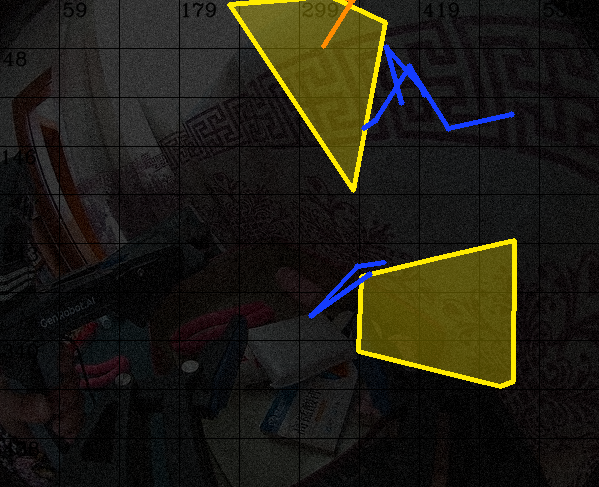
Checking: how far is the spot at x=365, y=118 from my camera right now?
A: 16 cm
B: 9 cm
B
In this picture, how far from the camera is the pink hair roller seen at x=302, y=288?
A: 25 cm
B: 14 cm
A
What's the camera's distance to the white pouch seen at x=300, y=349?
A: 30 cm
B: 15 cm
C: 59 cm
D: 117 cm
B
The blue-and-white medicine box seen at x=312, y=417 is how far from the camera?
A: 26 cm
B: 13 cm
B
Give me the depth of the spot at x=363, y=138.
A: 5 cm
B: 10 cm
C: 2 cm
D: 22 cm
B
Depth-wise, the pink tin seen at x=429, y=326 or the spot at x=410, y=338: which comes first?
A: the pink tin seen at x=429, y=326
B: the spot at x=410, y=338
A
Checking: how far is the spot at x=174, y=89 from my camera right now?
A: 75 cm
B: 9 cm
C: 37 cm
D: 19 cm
D
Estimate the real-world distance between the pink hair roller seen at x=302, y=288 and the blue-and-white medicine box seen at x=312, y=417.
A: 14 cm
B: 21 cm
A
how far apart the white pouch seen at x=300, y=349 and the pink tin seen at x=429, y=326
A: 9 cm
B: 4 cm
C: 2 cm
A
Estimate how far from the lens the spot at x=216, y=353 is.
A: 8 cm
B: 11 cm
A
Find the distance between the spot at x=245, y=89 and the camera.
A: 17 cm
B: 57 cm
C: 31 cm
A
